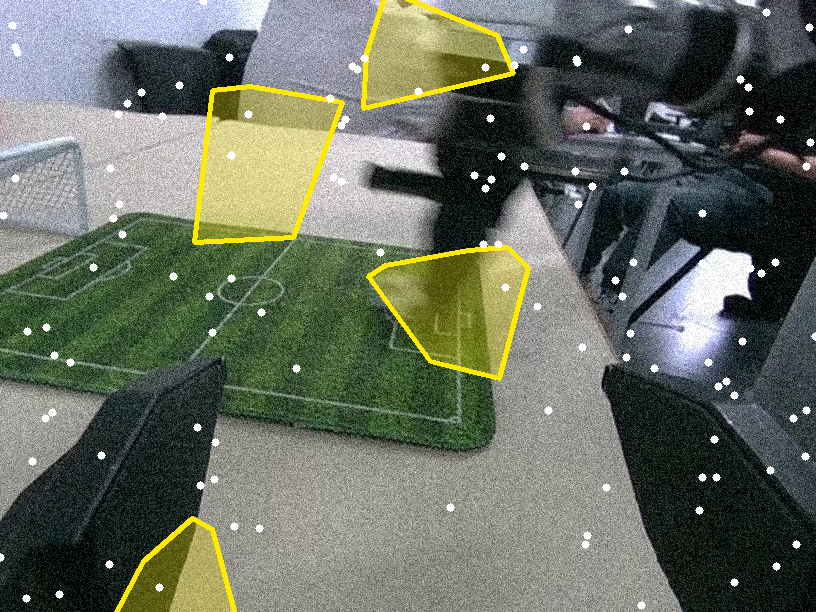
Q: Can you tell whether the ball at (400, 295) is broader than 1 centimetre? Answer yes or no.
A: Yes.
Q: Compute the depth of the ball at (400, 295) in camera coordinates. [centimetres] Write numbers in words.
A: Twenty-eight centimetres.
